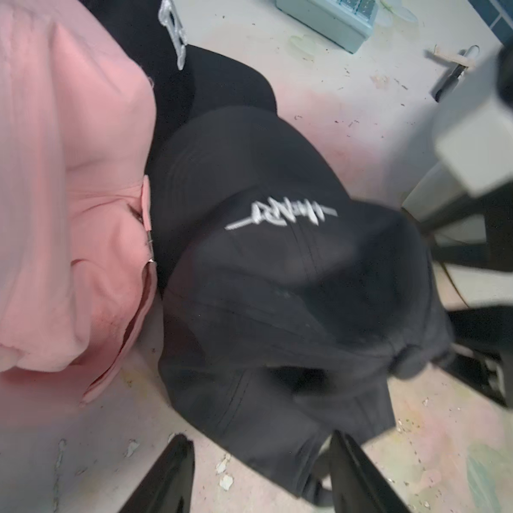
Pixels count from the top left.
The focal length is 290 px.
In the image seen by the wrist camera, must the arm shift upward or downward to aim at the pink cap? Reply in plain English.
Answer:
Go up to aim at the pink cap.
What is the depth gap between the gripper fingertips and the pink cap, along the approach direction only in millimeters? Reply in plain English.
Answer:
Approx. 56 mm.
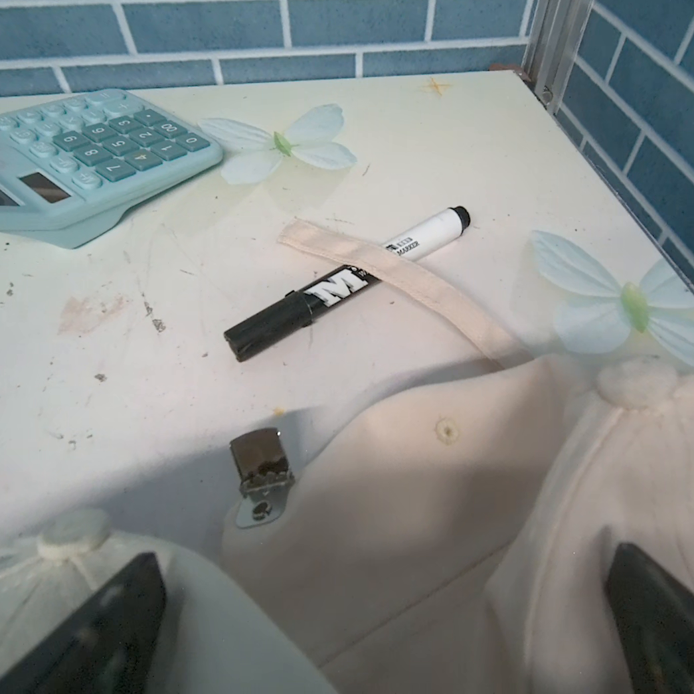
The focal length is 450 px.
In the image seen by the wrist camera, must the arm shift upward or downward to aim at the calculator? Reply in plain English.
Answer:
Go up to aim at the calculator.
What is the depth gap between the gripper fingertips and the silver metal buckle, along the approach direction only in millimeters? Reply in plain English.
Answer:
Approx. 56 mm.
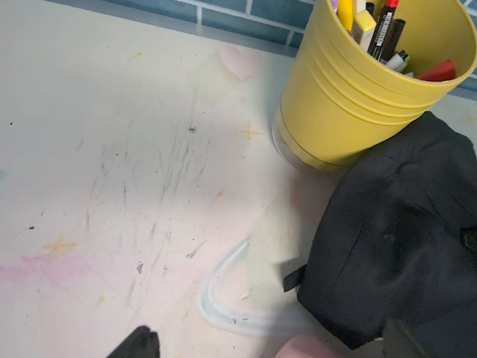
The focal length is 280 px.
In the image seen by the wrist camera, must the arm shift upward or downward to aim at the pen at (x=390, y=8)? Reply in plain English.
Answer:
Go up to aim at the pen at (x=390, y=8).
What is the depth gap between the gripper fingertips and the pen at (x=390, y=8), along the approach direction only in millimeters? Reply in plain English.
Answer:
Approx. 198 mm.
